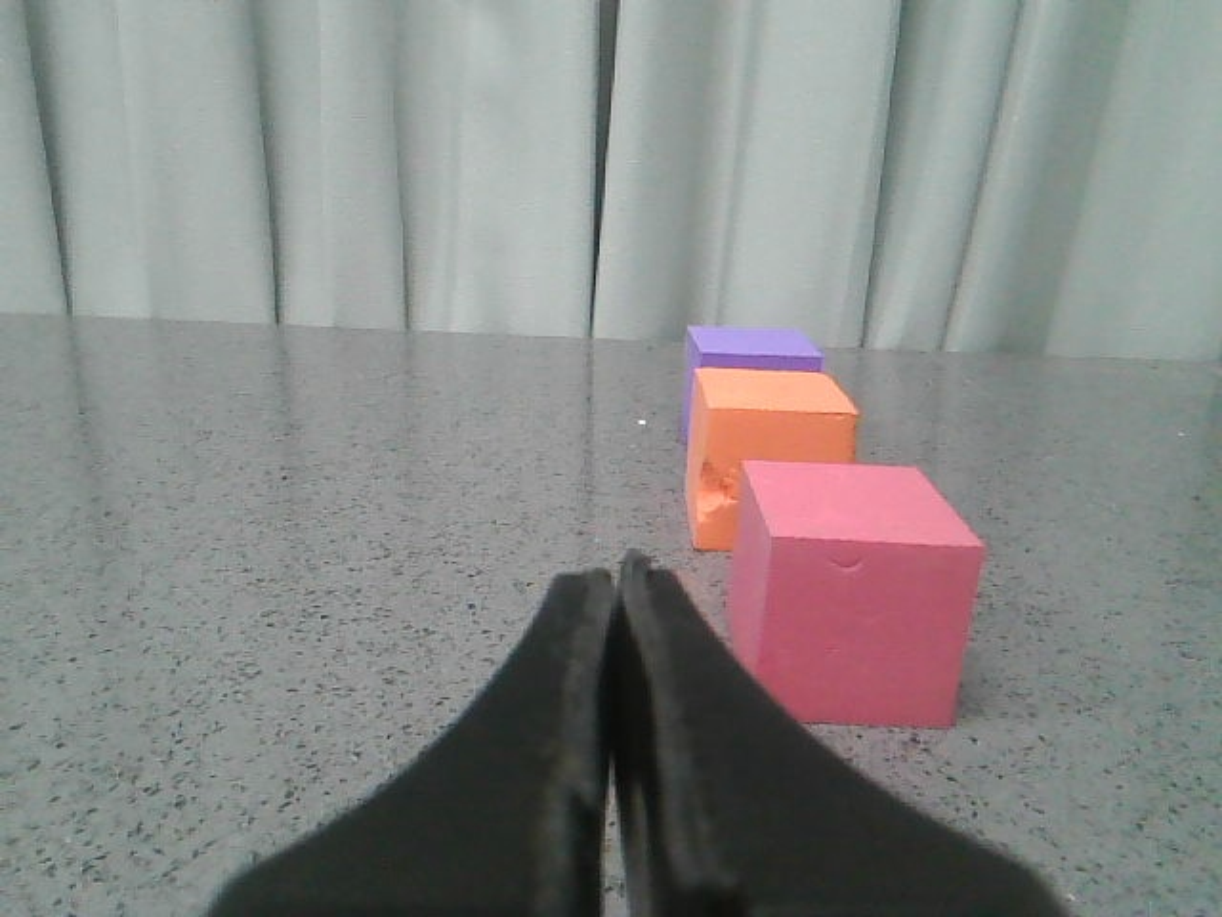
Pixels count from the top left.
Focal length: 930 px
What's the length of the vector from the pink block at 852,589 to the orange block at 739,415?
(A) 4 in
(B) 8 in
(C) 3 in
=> A
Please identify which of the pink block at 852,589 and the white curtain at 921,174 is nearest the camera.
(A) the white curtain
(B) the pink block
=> B
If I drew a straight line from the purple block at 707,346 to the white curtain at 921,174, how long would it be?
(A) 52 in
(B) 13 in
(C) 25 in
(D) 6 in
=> B
